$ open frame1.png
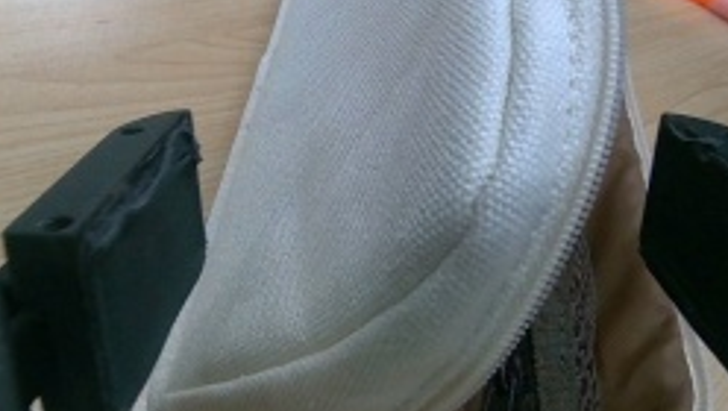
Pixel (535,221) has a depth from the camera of three inches.
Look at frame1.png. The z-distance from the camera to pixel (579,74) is three inches.
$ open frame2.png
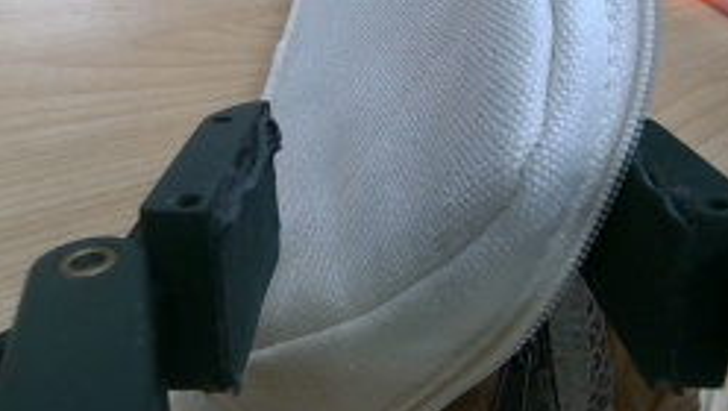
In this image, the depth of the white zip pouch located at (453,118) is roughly four inches.
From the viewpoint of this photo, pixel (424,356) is four inches away.
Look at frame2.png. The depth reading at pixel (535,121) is three inches.
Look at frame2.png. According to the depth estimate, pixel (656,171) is three inches from the camera.
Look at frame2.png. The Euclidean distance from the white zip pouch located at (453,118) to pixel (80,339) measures two inches.
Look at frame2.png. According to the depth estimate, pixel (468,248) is three inches from the camera.
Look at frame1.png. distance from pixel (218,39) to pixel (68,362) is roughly seven inches
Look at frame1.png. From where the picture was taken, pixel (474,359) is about three inches away.
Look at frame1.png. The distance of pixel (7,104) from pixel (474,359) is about seven inches.
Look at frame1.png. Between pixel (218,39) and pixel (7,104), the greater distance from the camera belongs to pixel (218,39).
